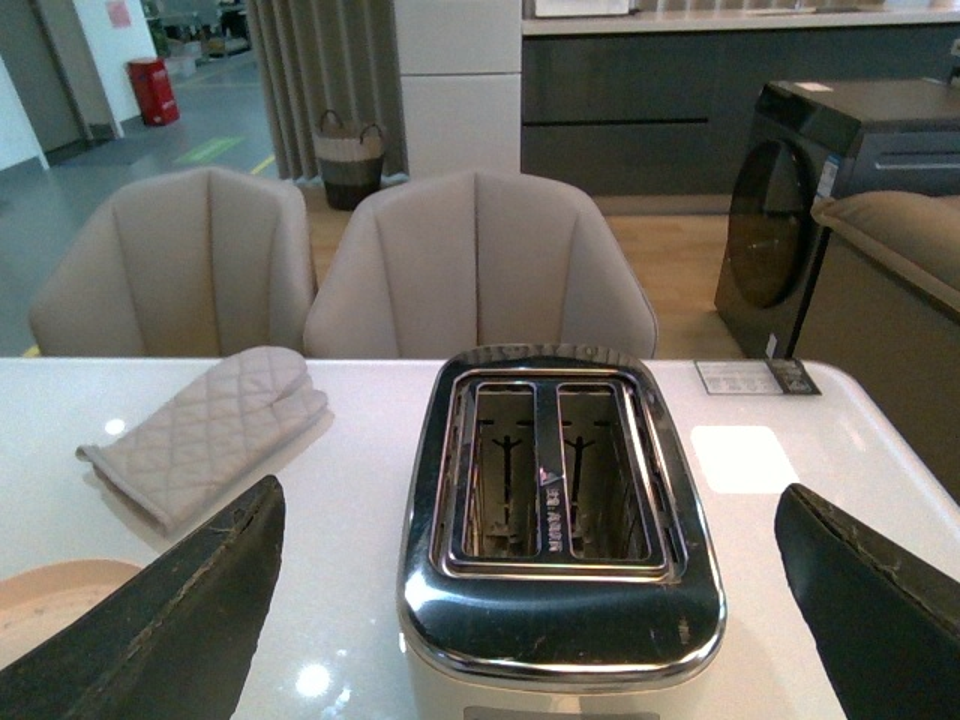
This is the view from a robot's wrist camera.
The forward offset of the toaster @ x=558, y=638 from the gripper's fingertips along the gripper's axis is 0.082 meters.
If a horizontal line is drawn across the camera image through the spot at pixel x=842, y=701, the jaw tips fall above it.
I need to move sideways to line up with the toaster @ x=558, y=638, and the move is 0.025 meters to the right.
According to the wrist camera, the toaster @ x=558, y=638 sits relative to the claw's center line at 0.153 meters down.
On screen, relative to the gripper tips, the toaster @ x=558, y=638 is lower.
